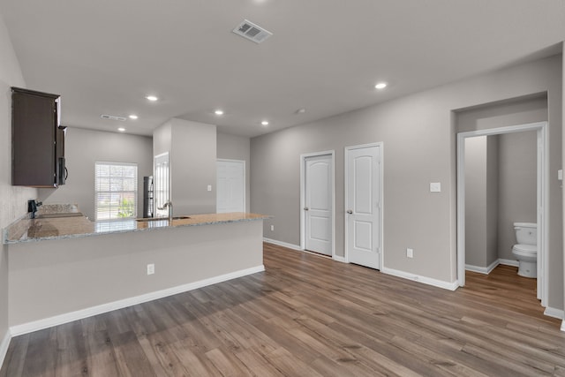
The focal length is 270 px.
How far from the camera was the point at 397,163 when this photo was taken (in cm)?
400

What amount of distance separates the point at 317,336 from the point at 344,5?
104 inches

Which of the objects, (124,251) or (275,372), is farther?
(124,251)

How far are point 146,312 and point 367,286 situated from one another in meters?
2.64

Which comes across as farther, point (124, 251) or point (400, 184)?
point (400, 184)

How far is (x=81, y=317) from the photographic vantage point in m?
2.69

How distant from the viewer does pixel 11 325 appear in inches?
92.8

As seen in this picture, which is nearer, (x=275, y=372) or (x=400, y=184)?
(x=275, y=372)

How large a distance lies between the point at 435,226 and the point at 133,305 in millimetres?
3766

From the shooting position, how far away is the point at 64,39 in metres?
2.41

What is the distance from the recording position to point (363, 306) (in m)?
2.97

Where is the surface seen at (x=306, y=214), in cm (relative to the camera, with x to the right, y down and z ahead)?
(50, 52, 562)

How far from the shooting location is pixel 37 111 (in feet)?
8.24

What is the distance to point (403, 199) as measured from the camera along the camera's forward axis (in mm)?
3934

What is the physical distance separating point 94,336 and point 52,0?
8.68 ft

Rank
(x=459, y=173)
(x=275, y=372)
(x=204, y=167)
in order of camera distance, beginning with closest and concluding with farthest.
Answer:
1. (x=275, y=372)
2. (x=459, y=173)
3. (x=204, y=167)

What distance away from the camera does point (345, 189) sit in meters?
4.73

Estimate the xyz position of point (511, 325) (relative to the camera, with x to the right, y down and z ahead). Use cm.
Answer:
(214, 128, 256)

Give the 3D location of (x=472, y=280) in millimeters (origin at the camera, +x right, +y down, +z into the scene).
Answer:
(2690, 1298, 3873)

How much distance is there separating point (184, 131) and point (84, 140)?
2541mm

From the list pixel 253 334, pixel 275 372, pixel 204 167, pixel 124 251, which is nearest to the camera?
pixel 275 372

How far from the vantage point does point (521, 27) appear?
89.0 inches

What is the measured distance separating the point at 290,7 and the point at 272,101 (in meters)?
2.15
